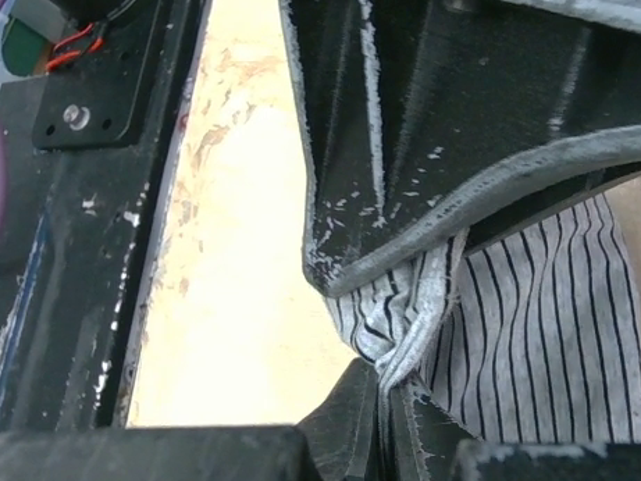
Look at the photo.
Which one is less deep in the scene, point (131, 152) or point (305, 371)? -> point (305, 371)
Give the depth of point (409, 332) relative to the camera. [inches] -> 4.9 in
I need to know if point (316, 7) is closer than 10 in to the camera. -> yes
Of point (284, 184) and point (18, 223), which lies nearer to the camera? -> point (284, 184)
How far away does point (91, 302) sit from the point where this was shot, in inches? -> 11.9 in
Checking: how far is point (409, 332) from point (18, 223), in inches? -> 11.0 in
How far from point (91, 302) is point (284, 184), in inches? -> 4.4 in
